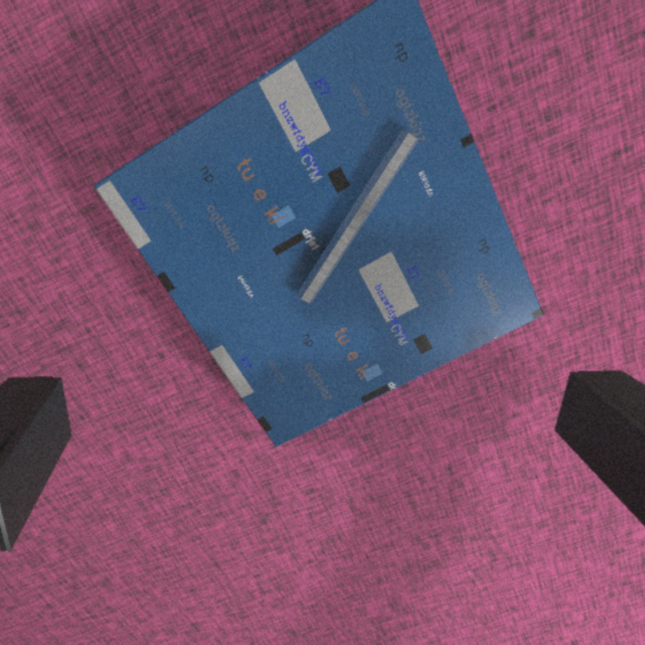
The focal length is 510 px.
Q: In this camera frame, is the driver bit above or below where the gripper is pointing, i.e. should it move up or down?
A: Go up.
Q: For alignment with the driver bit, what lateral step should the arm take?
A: Roughly 1.2 in to the right for the driver bit.
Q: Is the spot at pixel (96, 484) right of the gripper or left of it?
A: My answer: left.
